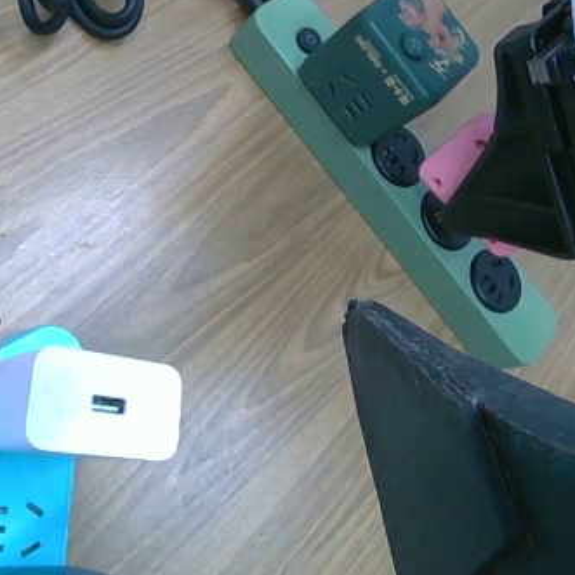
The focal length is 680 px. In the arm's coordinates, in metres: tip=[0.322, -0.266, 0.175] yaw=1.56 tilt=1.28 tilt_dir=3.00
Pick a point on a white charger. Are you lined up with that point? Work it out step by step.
White charger: pixel (59, 400)
Spot straight below the gripper: (90, 365)
Gap right in the image ≈ -0.009 m
Gap up in the image ≈ -0.011 m
Image right, in the arm's axes = (cos(yaw), sin(yaw)) = (cos(1.56), sin(1.56)) = (0.011, 1.000)
Image up, in the arm's axes = (-sin(yaw), cos(yaw)) = (-1.000, 0.011)
Move = gap right * image right + gap up * image up = -0.009 * (0.011, 1.000) + (-0.011) * (-1.000, 0.011) = (0.011, -0.009) m
New position = tip + move = (0.322, -0.266) + (0.011, -0.009) = (0.333, -0.275) m
Distance to move = sqrt(0.011^2 + (-0.009)^2) = 0.014 m
Lined up (within 0.02 m)? 0.014 < 0.02, so yes
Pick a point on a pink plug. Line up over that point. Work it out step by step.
Pink plug: pixel (445, 167)
Spot straight below the gripper: (90, 365)
Gap right in the image ≈ 0.185 m
Gap up in the image ≈ 0.116 m
Image right, in the arm's axes = (cos(yaw), sin(yaw)) = (cos(1.56), sin(1.56)) = (0.011, 1.000)
Image up, in the arm's axes = (-sin(yaw), cos(yaw)) = (-1.000, 0.011)
Move = gap right * image right + gap up * image up = 0.185 * (0.011, 1.000) + 0.116 * (-1.000, 0.011) = (-0.114, 0.186) m
New position = tip + move = (0.322, -0.266) + (-0.114, 0.186) = (0.208, -0.080) m
Distance to move = sqrt((-0.114)^2 + 0.186^2) = 0.218 m
Lined up to begin with (within 0.02 m)? 0.218 >= 0.02, so no
